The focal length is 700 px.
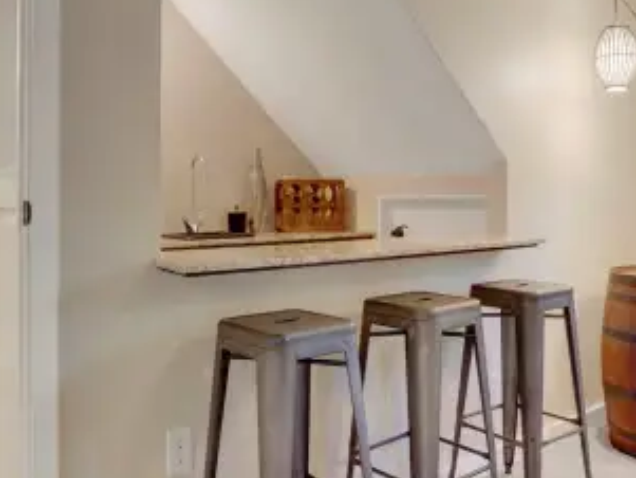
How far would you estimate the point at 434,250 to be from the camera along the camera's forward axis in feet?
7.35

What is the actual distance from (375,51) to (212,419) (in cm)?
151

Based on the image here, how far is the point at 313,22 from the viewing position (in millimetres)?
2709

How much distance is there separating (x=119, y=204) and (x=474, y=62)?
1.48 meters

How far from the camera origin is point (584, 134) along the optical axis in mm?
3092

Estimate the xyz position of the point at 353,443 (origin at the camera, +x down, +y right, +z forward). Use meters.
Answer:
(0.59, 0.11, 2.11)

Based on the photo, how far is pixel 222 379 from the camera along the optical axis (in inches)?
70.1

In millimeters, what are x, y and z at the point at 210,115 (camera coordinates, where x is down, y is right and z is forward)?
(-621, -538, 3487)

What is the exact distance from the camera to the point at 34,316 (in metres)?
1.63

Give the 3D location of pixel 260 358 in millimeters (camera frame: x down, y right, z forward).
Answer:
(273, -132, 1651)

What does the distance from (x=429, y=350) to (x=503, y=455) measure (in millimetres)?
945

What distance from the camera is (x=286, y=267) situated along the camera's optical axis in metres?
1.98

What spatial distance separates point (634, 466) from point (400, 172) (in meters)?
1.49

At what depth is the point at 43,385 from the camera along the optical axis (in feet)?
5.41

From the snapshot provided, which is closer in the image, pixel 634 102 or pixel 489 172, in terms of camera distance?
pixel 489 172

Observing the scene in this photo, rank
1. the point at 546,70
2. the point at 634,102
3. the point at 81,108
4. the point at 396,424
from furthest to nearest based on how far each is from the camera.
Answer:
the point at 634,102 → the point at 546,70 → the point at 396,424 → the point at 81,108

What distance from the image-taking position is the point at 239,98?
354cm

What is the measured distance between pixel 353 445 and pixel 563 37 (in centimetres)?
192

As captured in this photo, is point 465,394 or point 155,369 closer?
point 155,369

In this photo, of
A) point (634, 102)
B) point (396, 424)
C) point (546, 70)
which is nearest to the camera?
point (396, 424)

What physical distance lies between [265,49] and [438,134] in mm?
885

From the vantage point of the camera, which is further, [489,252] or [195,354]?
[489,252]

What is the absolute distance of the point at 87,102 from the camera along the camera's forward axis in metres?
1.67
